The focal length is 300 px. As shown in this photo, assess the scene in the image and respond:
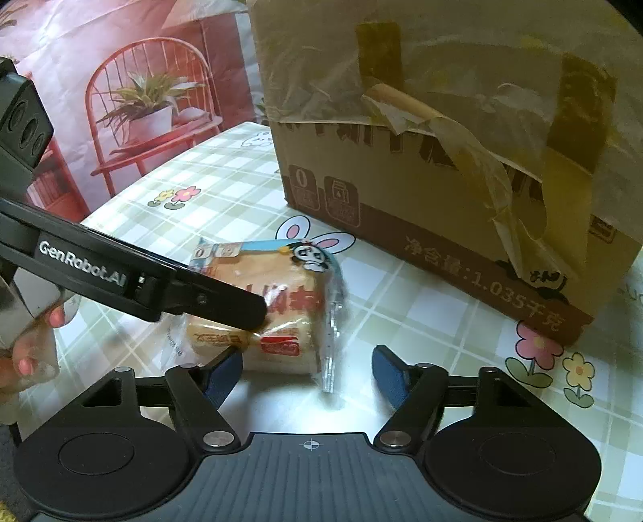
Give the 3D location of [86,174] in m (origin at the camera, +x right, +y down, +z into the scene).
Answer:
(-0.719, -0.333, 0.738)

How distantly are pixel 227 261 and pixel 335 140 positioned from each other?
0.117 metres

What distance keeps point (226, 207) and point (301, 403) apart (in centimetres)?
27.5

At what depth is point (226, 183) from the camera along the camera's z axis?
1.384 ft

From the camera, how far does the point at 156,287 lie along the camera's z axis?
105mm

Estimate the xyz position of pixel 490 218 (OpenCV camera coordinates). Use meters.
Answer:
(0.111, -0.036, 0.155)

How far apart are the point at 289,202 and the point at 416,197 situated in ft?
0.499

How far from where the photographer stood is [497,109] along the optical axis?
11.0 centimetres

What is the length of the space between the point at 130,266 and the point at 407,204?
176mm

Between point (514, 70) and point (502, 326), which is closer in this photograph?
point (514, 70)

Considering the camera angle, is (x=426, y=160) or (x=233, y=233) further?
(x=233, y=233)

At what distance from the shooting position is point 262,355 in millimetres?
145

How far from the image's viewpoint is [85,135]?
0.661 m

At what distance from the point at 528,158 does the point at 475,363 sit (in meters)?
0.128

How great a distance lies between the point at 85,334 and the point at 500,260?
36.4cm

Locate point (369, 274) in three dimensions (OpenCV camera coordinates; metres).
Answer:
(0.049, -0.002, 0.234)

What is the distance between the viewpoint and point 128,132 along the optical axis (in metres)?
0.739

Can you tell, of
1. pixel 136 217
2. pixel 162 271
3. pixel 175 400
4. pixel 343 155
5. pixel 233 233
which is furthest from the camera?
pixel 136 217

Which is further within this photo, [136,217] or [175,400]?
[136,217]

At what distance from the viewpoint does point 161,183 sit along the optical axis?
481mm

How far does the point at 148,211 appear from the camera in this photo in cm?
40.8

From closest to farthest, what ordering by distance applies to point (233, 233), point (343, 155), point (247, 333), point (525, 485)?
1. point (525, 485)
2. point (247, 333)
3. point (343, 155)
4. point (233, 233)

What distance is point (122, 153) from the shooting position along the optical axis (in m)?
0.769
